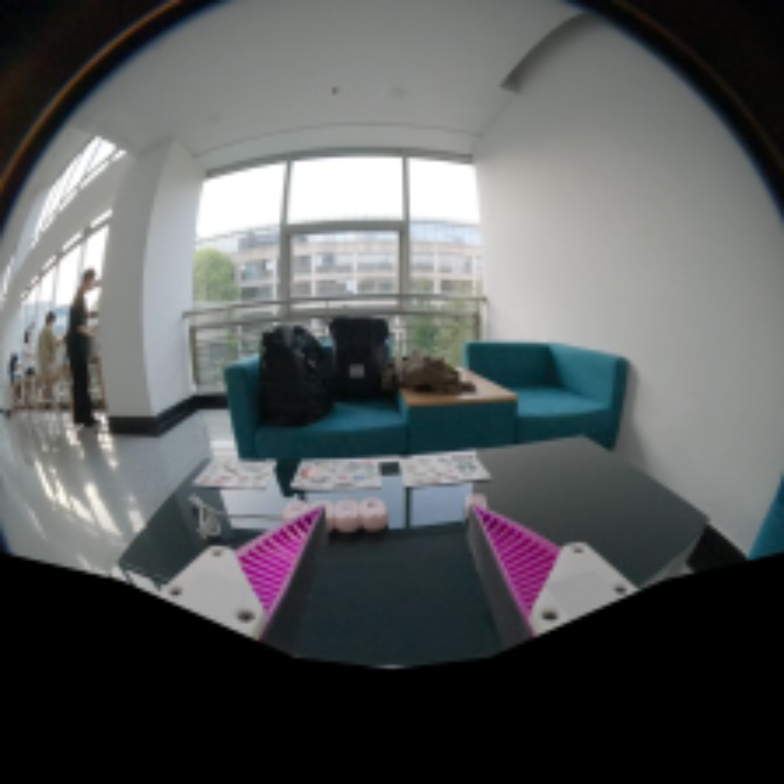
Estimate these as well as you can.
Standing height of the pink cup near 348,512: 3.4 cm
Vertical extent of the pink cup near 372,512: 3.3 cm
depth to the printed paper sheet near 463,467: 75.5 cm
